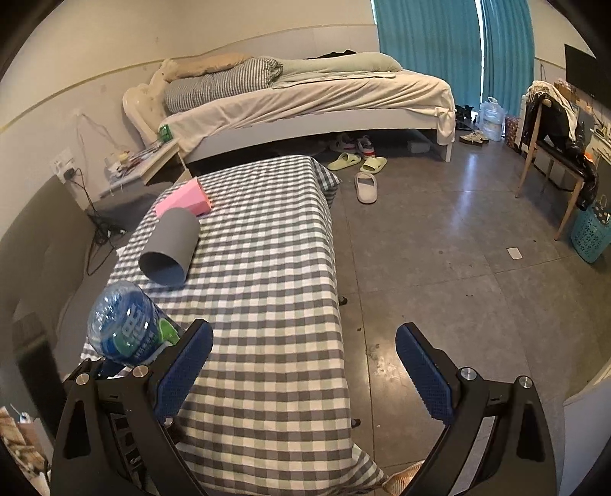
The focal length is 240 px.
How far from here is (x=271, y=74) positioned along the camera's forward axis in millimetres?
1273

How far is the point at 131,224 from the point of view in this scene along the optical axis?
2.663ft

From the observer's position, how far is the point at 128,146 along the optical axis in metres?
1.131

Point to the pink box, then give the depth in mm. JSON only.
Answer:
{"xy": [187, 198], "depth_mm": 363}

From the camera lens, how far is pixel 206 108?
117.9 centimetres

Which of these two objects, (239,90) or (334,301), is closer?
(334,301)

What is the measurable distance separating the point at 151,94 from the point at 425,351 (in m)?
2.012

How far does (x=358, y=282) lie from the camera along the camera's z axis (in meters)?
0.850

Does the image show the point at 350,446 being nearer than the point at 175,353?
No

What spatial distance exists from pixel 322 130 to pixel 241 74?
69.0 cm

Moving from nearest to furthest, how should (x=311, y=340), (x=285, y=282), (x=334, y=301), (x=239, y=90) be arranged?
(x=311, y=340) → (x=334, y=301) → (x=285, y=282) → (x=239, y=90)

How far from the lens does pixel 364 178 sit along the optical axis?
125.2 centimetres

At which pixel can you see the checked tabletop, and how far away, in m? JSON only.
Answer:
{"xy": [267, 267], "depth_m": 0.287}

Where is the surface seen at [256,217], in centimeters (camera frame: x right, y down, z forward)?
(-7.7, -6.1, 36.1)

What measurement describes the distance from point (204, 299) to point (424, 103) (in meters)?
1.549

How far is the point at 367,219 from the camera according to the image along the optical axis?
1069mm

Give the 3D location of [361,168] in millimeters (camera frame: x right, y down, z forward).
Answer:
(348, -550, 1365)

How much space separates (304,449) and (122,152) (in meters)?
1.734

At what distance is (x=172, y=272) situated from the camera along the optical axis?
29.6 cm
